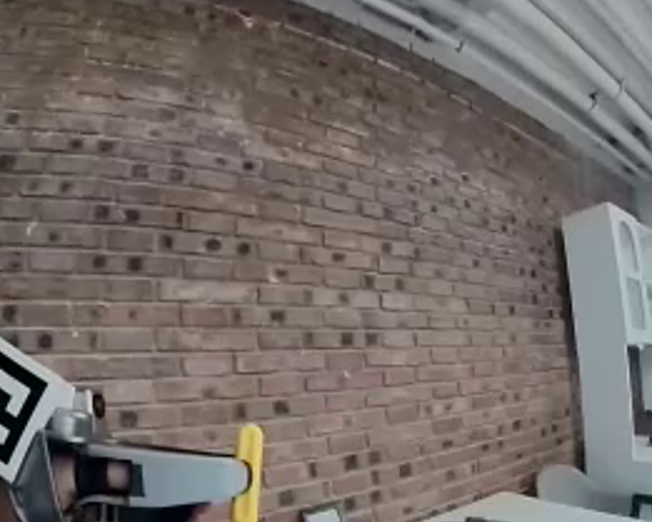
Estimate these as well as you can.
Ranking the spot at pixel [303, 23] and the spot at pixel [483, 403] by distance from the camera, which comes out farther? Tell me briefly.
I'd go with the spot at pixel [303, 23].

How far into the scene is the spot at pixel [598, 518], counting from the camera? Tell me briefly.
I'd say 0.74 meters.

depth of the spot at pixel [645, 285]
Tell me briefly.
About 1.53 meters.

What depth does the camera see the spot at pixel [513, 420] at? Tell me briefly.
Approximately 1.31 meters.

